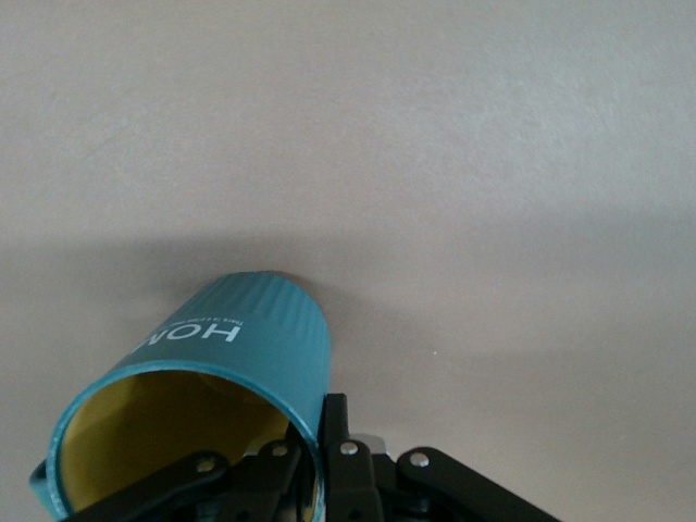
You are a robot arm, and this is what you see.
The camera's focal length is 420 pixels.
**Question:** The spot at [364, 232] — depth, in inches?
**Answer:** 7.7 inches.

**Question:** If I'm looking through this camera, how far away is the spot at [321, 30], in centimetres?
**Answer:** 18.1 centimetres.

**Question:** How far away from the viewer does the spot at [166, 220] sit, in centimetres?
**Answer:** 19.6 centimetres.

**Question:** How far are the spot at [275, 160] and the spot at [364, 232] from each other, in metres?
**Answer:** 0.052 metres.

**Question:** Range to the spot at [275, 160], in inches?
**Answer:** 7.5 inches.

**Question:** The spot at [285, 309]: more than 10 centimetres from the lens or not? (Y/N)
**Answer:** Y.

